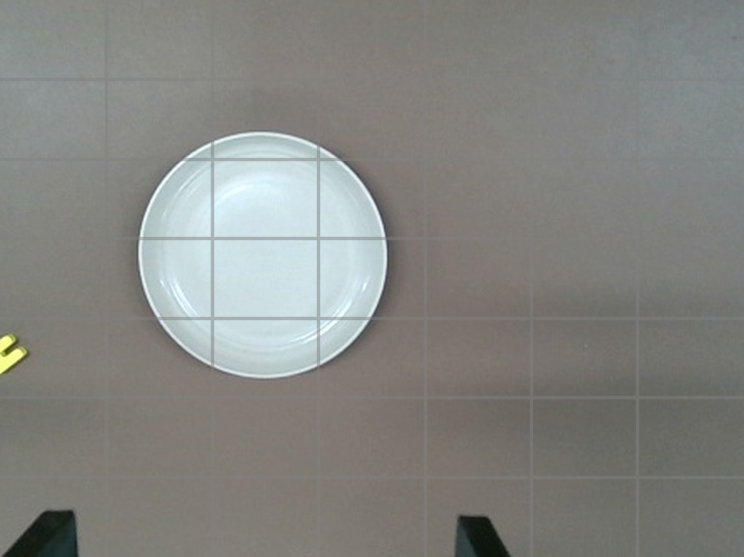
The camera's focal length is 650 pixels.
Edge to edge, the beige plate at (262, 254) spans 20.0 centimetres.
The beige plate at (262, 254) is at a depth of 53.6 centimetres.
